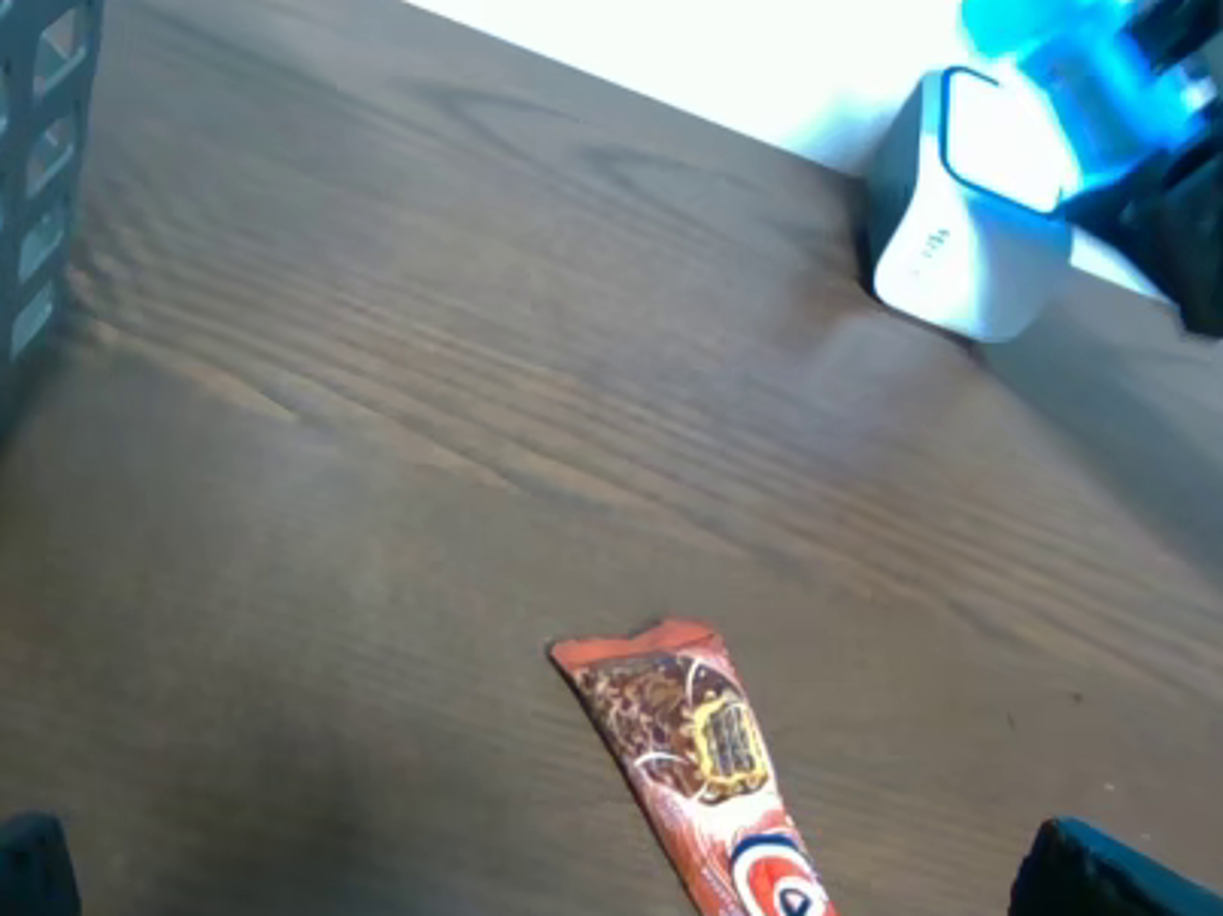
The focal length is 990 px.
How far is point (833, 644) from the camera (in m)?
0.327
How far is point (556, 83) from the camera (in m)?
0.533
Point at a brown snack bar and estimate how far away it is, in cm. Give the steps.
Position in the image: (657, 680)
Opposite edges: (693, 894), (798, 833)
Size in the image = sqrt((798 - 693)^2 + (894 - 833)^2) = 121 px
Physical size ≈ 3.2 cm
Distance from the camera = focal length * physical size / size in the image = 990 * 3.2 / 121 = 26.2 cm
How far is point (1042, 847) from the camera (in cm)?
9.3
